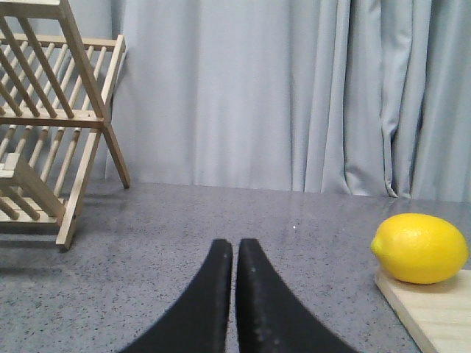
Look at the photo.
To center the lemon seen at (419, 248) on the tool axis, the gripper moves 16.4 cm right and 11.2 cm down.
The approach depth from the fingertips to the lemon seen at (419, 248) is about 17.5 cm.
